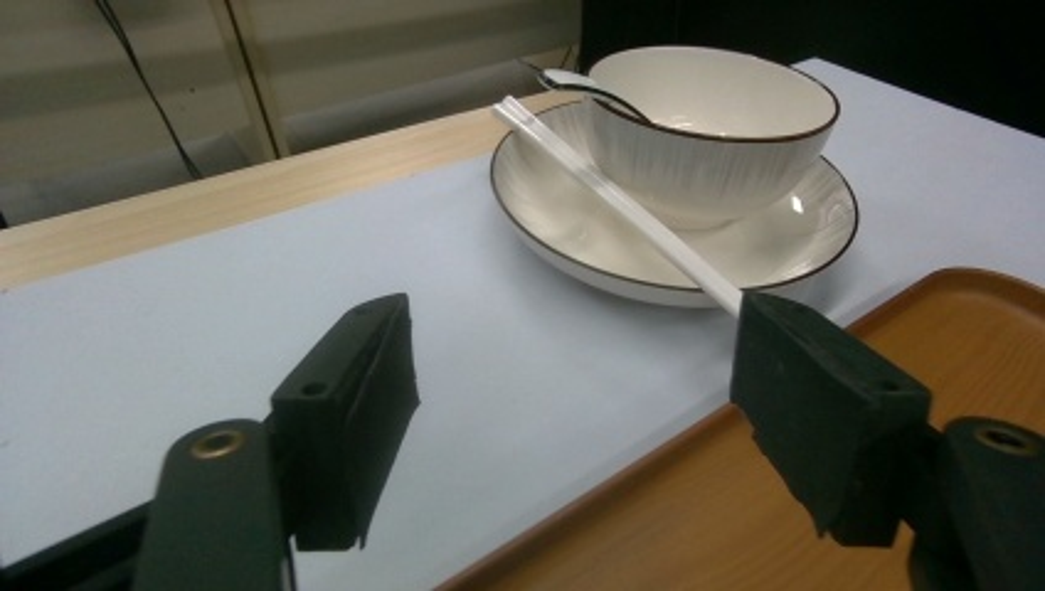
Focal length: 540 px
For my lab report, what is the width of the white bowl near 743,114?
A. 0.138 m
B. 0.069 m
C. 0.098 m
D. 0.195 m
C. 0.098 m

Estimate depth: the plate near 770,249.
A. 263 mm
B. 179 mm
A. 263 mm

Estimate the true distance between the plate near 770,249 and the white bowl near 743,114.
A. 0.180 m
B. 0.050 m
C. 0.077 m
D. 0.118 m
C. 0.077 m

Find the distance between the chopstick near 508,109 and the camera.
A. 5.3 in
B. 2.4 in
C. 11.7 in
C. 11.7 in

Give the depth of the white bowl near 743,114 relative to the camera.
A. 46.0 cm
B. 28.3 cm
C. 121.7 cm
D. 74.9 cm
B. 28.3 cm

